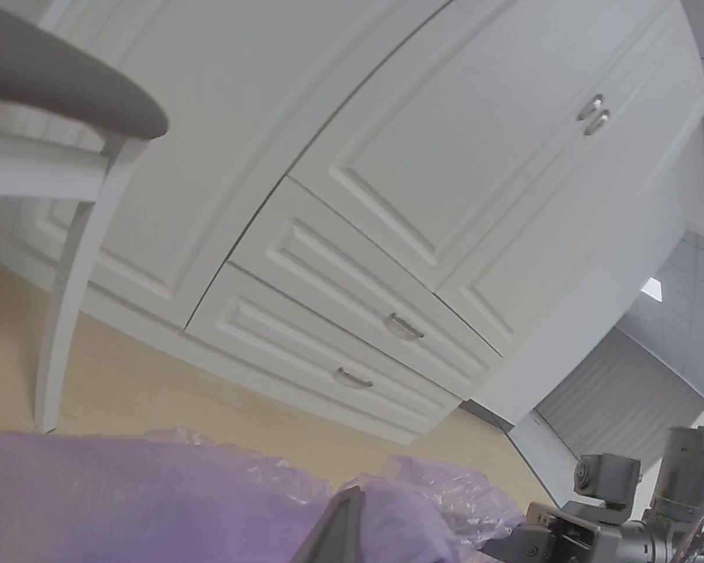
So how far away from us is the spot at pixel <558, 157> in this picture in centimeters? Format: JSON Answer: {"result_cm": 60.8}
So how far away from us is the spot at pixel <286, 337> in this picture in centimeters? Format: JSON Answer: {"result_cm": 62.9}
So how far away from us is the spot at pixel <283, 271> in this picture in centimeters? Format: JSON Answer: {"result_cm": 56.6}
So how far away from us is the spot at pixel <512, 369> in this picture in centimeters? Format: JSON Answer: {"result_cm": 178.1}
